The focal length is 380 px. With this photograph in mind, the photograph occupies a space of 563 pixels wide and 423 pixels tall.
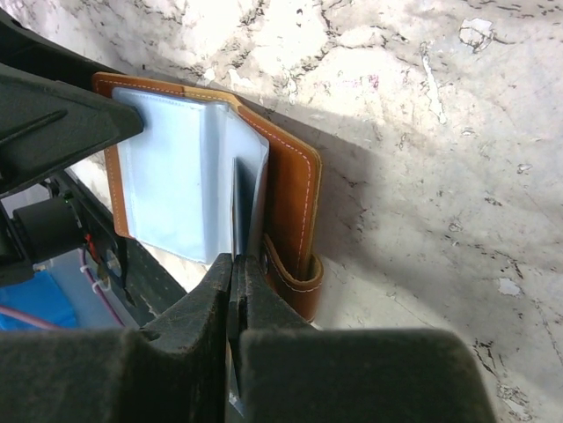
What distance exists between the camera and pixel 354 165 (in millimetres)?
143

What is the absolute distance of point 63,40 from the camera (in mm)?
296

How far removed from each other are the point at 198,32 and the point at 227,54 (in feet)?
0.07

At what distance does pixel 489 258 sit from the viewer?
12.1cm

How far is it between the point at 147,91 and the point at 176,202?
60 mm

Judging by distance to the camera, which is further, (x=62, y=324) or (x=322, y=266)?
(x=62, y=324)

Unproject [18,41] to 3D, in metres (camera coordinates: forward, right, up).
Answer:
(0.196, -0.143, 0.092)

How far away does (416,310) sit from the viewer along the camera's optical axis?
0.481 feet

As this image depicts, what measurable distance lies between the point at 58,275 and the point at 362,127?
714 millimetres

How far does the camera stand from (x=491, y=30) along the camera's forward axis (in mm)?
100

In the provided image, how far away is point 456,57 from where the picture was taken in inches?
4.25

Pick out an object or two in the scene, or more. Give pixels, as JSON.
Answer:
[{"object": "clear sleeves", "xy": [173, 176]}]

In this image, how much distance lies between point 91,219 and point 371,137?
343 mm

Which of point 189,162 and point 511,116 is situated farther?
point 189,162

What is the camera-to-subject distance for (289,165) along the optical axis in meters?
0.15

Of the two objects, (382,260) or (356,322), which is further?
(356,322)

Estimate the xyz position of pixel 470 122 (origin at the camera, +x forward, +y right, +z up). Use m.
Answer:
(0.111, 0.053, 0.025)

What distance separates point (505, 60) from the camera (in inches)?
3.96
